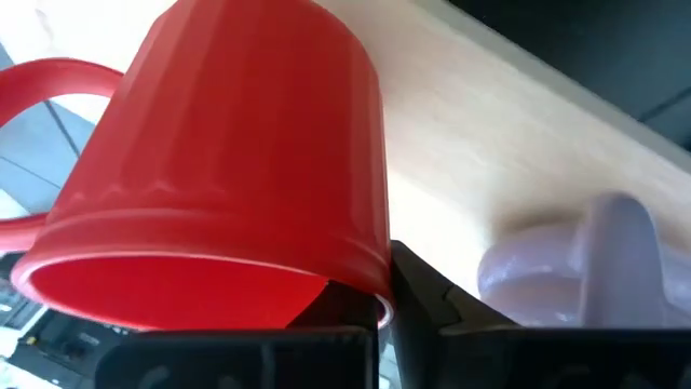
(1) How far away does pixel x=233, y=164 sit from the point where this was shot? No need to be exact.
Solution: 7 cm, roughly.
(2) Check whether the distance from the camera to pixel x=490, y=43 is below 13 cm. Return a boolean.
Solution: True
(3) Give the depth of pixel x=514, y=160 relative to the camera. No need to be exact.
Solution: 13 cm, roughly.
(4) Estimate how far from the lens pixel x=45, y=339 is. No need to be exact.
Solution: Pixel x=45, y=339 sits about 199 cm away.
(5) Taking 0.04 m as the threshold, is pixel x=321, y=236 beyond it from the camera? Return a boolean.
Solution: True
